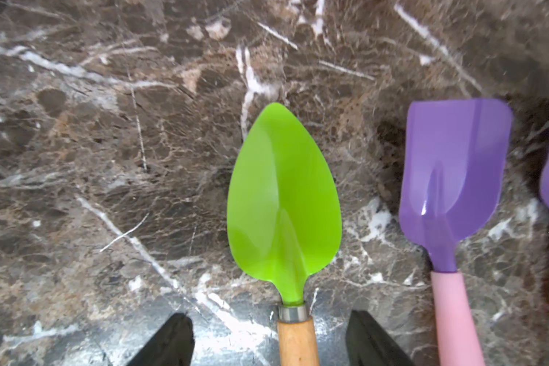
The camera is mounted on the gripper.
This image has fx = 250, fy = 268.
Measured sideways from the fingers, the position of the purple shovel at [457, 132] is 11.2 cm right.
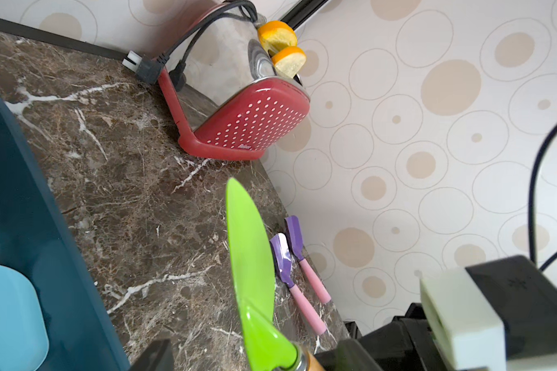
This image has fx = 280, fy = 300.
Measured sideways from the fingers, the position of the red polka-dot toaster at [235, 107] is 2.6 cm left.
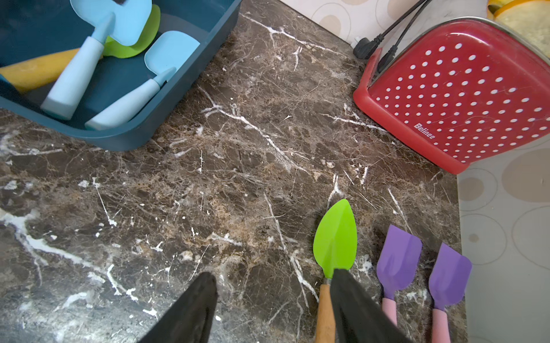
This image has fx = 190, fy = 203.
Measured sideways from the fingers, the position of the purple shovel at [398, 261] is 19.0 cm right.
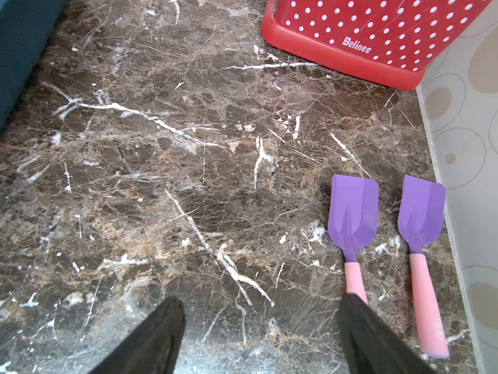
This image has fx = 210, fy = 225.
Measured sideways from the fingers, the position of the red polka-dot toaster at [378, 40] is 16.1 cm right.
